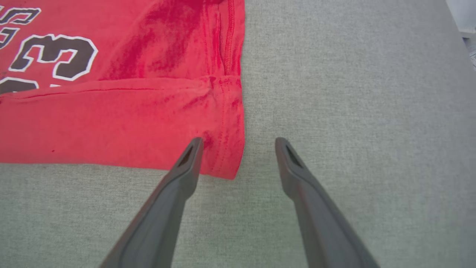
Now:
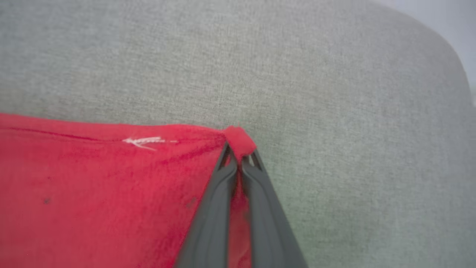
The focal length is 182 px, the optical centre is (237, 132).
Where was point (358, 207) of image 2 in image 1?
[348, 42]
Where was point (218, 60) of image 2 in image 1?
out of view
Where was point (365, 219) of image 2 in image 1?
[354, 48]
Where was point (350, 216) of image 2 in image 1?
[343, 47]
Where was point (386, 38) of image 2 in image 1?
out of view
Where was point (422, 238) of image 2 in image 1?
[404, 62]
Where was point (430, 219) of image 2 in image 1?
[408, 51]
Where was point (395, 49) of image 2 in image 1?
out of view
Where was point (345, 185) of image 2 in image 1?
[335, 30]
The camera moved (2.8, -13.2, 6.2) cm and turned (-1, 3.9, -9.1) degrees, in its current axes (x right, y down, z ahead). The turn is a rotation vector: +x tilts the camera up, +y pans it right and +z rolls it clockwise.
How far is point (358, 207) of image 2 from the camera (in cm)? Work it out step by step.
In image 1: (348, 42)
Lens distortion: small
With the camera's turn undone = (348, 42) rotated by (1, -3.9, 9.1) degrees = (345, 59)
Parallax in y = 59 - 207 = -148 px
Pixels from centre = 59 - 132 = -73 px
Depth = (focal length · move down - pixels from centre · move ahead) / parallax = (182 · (-13.2) - (-73) · 6.2) / (-148) = (-2402.4 - (-452.6)) / (-148) = -1949.8 / (-148) = 13.2 cm
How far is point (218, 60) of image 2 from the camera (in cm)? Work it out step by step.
In image 1: out of view, so can't triangulate
Depth by eye ≈ 14.1 cm
